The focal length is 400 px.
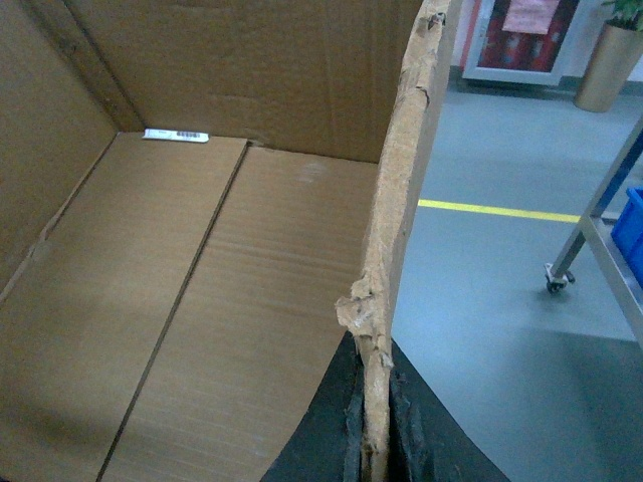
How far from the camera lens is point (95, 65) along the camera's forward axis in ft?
1.063

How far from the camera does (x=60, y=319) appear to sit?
0.292 meters

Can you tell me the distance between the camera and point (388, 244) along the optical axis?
83 mm

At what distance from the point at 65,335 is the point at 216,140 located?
201mm

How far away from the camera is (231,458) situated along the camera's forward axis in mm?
237

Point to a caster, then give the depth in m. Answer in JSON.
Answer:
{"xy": [556, 284], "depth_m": 1.330}

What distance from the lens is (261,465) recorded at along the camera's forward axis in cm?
23.5

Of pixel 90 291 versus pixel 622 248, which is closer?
pixel 90 291

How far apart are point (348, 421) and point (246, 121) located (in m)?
0.315

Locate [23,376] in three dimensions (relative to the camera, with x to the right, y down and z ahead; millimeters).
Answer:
(-207, 86, 272)

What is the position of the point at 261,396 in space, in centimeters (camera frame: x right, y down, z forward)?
(-4.3, 9.4, 25.6)

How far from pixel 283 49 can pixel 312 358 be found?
20.6 cm

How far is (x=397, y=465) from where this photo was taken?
70mm

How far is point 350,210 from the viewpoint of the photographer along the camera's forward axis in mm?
321

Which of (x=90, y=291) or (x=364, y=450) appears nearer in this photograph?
(x=364, y=450)

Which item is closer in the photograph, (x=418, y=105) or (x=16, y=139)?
(x=418, y=105)

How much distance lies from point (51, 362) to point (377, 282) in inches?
11.40

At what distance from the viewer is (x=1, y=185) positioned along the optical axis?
29.5 centimetres
